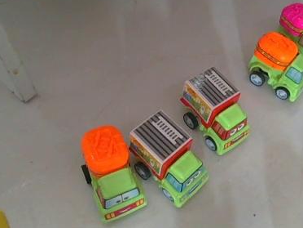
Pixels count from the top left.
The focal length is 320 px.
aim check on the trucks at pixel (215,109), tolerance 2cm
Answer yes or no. No
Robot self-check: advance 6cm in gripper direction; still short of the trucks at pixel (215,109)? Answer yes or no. Yes
